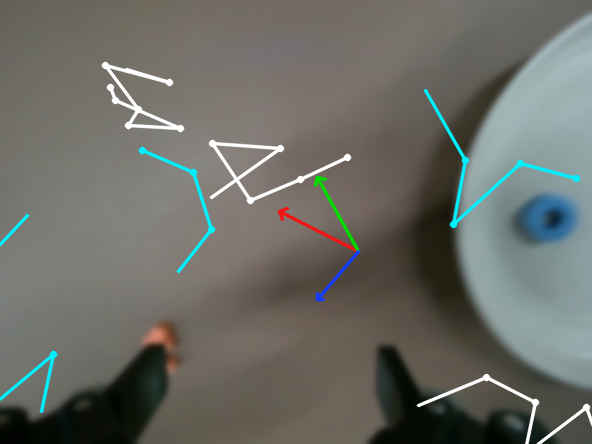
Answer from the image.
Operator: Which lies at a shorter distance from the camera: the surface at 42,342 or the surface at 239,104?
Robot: The closer one is the surface at 239,104.
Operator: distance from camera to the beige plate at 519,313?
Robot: Close to 19.5 cm.
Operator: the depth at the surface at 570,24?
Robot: Maybe 17.9 cm.
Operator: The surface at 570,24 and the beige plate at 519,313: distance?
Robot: Roughly 15.2 cm in a straight line.
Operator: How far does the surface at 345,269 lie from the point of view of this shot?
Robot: Roughly 21.0 cm from the viewpoint.
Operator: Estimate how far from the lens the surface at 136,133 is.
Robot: Depth: 20.2 cm.
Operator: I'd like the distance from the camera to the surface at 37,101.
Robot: Depth: 20.2 cm.
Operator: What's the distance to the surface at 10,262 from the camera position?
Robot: Its depth is about 22.1 cm.
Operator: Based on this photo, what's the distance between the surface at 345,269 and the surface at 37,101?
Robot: Close to 20.1 cm.
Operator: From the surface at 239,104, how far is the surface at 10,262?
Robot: Estimated: 17.5 cm.
